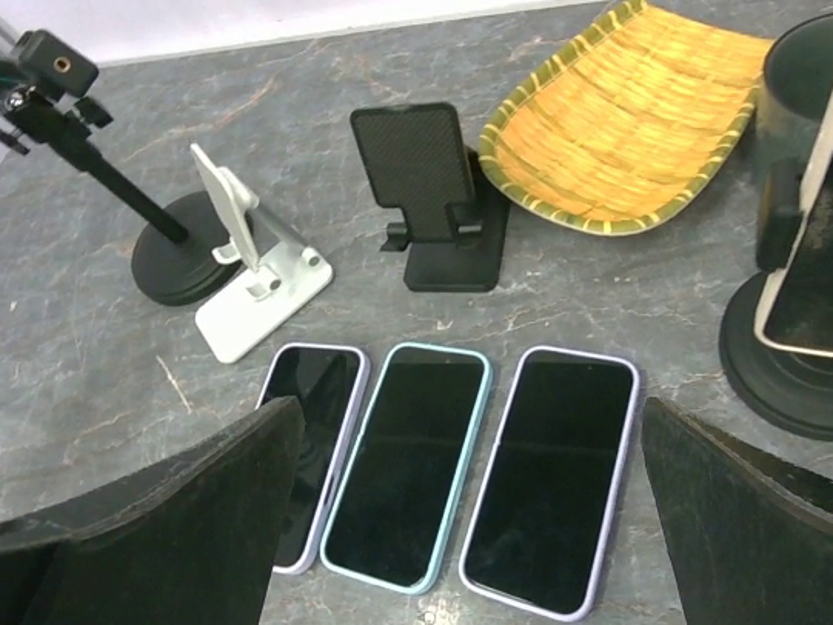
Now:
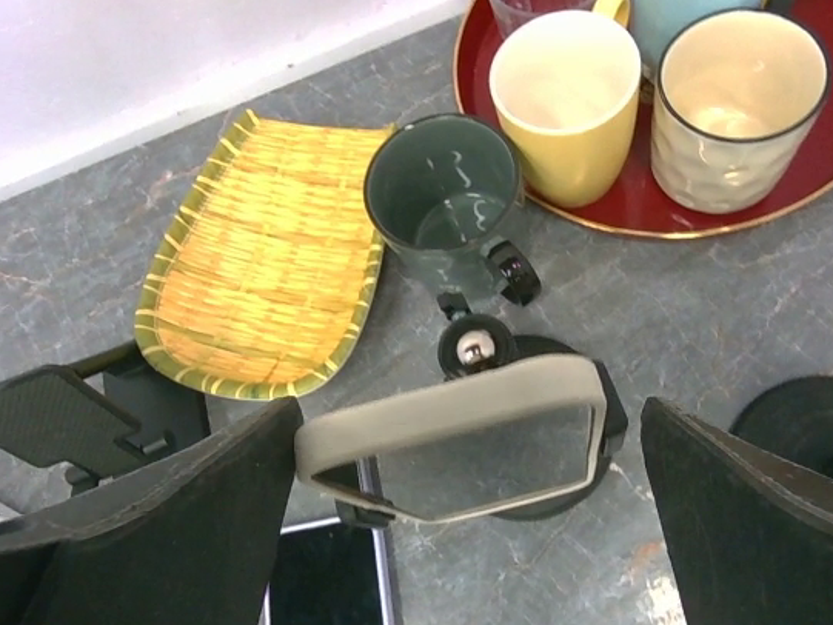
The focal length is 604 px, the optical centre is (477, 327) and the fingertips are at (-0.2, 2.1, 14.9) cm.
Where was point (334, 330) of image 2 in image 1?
[659, 196]
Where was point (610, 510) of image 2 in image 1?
out of view
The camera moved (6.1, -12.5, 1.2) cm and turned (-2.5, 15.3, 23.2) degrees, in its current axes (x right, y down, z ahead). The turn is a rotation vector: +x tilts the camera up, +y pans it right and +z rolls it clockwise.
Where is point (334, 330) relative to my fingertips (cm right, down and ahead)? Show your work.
Match in image 1: (659, 196)
Lens distortion: small
With the camera's turn undone = (659, 196) rotated by (2.5, -15.3, -23.2) degrees = (428, 145)
Shift in y = 145 - 330 = -185 px
Pixels from centre = 145 - 327 = -182 px
Depth = (focal length * move down - pixels from centre * move ahead) / shift = (604 * (-12.5) - (-182) * 1.2) / (-185) = (-7550 - (-218.4)) / (-185) = -7331.6 / (-185) = 39.6 cm
Right of the camera = (x - centre x) * depth / focal length = (334 - 477) * 39.6 / 604 = -9.4 cm
Down from the camera = (y - centre y) * depth / focal length = (330 - 327) * 39.6 / 604 = 0.2 cm
Offset = (right, down, depth) - fingertips = (-9.4, 0.2, 39.6) - (-0.2, 2.1, 14.9) = (-9.2, -1.9, 24.7) cm
Is that point where the fingertips would close? no
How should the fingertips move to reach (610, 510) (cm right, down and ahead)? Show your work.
Match in image 1: out of view, so can't triangulate
Depth: about 34.7 cm
Right of the camera = (x - centre x) * depth / focal length = (610 - 477) * 34.7 / 604 = 7.6 cm
Down from the camera = (y - centre y) * depth / focal length = (510 - 327) * 34.7 / 604 = 10.5 cm
Offset = (right, down, depth) - fingertips = (7.6, 10.5, 34.7) - (-0.2, 2.1, 14.9) = (7.8, 8.4, 19.8) cm
Is that point where the fingertips would close? no
